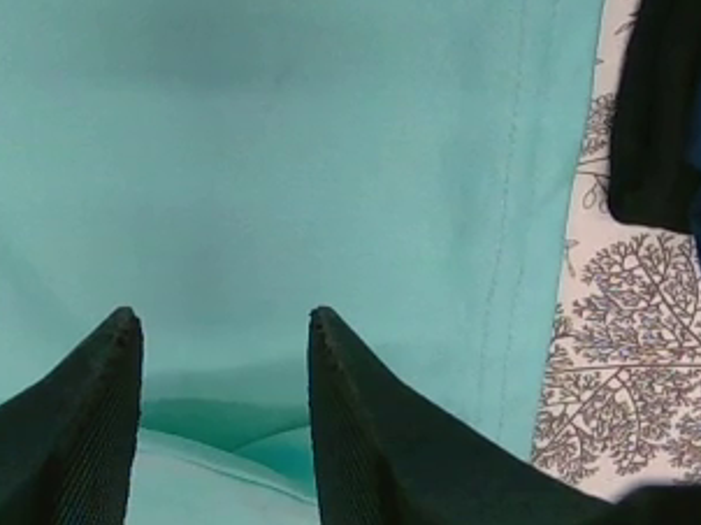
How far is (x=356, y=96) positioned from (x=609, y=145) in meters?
0.059

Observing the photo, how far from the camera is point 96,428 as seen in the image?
9.5 centimetres

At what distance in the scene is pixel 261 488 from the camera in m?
0.263

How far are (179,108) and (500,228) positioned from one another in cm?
8.2

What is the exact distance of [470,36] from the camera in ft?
0.650

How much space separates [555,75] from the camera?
0.204m

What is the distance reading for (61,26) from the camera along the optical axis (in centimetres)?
18.9

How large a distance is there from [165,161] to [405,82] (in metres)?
0.057

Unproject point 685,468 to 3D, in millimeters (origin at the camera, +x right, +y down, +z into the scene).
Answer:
(93, 57, 273)

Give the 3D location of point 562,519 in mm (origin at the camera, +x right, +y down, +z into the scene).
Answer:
(15, 18, 68)

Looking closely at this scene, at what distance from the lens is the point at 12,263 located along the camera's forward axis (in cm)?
22.0

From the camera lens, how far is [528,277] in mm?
233

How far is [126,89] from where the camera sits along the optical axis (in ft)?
0.651

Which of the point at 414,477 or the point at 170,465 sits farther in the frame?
the point at 170,465

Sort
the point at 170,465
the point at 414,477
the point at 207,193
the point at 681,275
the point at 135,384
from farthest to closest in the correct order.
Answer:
the point at 170,465
the point at 681,275
the point at 207,193
the point at 135,384
the point at 414,477

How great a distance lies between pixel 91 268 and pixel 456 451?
153mm

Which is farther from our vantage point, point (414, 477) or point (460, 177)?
point (460, 177)

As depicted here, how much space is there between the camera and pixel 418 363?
246mm

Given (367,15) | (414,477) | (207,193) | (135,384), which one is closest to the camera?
(414,477)

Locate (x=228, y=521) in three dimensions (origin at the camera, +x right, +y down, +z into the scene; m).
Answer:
(-0.037, 0.077, 0.274)

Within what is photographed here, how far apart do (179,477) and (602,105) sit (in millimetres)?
152

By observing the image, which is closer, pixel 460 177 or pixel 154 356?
pixel 460 177

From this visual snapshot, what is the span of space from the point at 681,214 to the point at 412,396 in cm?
12.5
